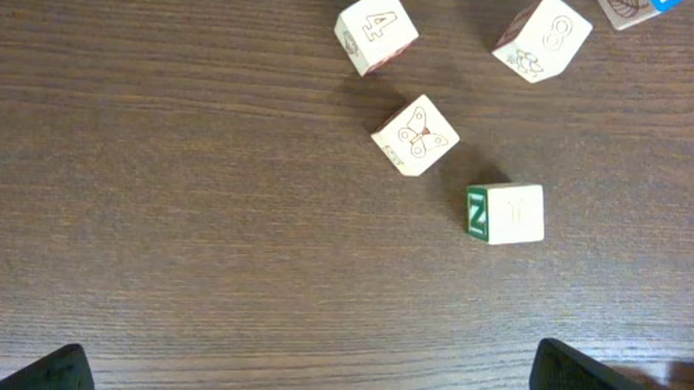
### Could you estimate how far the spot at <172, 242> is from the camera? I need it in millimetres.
~252 millimetres.

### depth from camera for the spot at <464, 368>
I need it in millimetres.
~279 millimetres.

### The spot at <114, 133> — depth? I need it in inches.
~9.6 inches.

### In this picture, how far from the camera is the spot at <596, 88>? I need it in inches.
~11.0 inches.

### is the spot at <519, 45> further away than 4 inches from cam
Yes.

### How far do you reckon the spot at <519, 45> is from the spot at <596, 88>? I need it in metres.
~0.072 metres.

